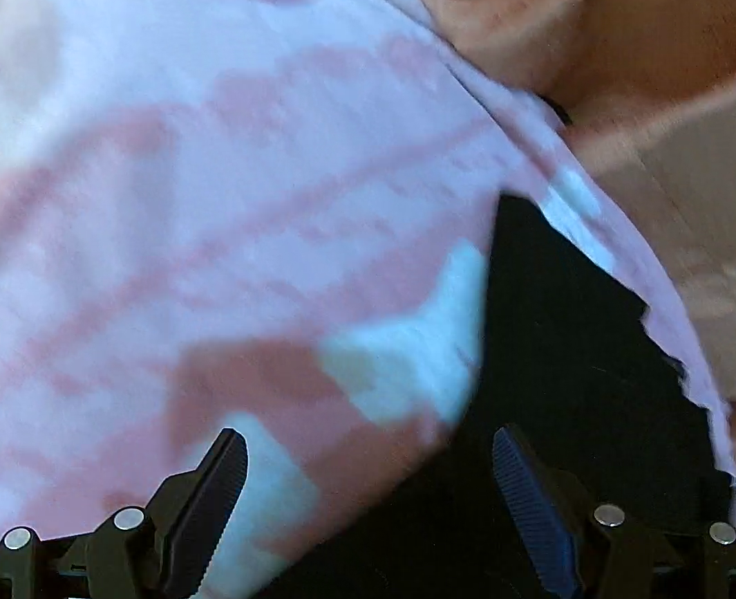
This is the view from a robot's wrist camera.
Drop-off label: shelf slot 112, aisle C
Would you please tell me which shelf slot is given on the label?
Shelf slot 112.
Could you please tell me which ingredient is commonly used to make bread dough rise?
Yeast.
Work out how far the pink-and-white patterned garment at (126, 200) is from the camera's viewpoint. Answer in a sentence.
The distance from the camera to the pink-and-white patterned garment at (126, 200) is 15.7 cm.
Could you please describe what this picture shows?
A close-up view shows a gripper's two dark fingers over a pale fabric with pinkish markings and a black piece of fabric, with a brownish area in the upper right corner.
Need depth of the black garment at (562, 339) from the camera. Answer in a sentence.
The black garment at (562, 339) sits 23.9 cm from the camera.
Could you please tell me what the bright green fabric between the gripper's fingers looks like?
It isn't green; the fabric there is black and pinkish-white.
